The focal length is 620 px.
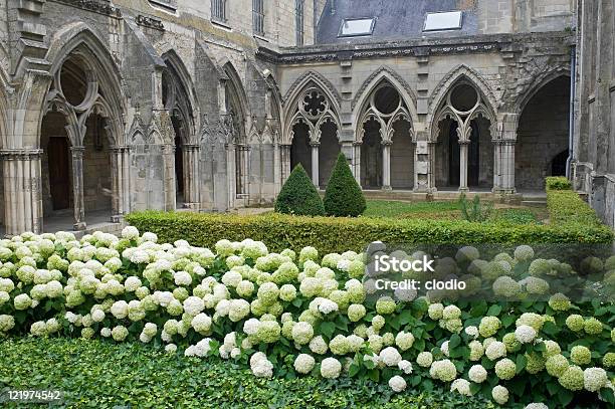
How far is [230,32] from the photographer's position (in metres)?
18.1

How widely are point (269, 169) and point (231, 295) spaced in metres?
14.6

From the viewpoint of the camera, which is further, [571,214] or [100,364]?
[571,214]

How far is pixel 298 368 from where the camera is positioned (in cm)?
416

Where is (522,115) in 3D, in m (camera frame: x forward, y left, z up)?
(22.50, -7.75, 3.23)

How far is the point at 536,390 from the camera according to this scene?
3723 millimetres

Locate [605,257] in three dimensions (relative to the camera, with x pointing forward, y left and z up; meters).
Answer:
(3.95, -1.89, -0.34)

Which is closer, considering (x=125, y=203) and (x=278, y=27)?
(x=125, y=203)

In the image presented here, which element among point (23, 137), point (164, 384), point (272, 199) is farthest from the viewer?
point (272, 199)

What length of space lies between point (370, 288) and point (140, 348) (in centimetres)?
192

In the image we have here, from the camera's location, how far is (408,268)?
408 centimetres

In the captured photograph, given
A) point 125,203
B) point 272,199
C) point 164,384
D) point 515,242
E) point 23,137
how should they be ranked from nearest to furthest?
1. point 164,384
2. point 515,242
3. point 23,137
4. point 125,203
5. point 272,199

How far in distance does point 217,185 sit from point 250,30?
229 inches

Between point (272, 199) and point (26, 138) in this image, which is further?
point (272, 199)

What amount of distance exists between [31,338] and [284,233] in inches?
175

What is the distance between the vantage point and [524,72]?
61.5 ft

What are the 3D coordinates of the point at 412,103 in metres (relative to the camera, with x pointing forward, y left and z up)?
(19.95, -3.36, 3.25)

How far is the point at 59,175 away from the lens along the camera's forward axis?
16844 mm

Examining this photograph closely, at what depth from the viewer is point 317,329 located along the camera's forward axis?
428cm

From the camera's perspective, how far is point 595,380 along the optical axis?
345 centimetres

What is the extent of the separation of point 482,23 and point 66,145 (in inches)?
533

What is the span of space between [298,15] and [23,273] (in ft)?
61.5

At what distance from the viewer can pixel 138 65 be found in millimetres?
13102
